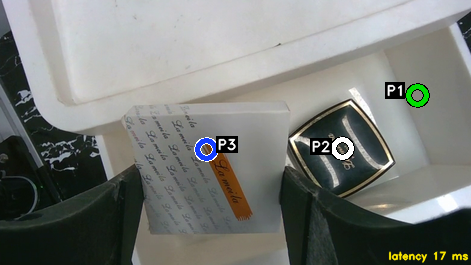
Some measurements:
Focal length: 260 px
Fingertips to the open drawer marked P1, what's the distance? 0.174m
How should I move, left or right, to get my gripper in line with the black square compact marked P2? right
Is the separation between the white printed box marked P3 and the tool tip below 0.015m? no
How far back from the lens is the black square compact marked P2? 0.205m
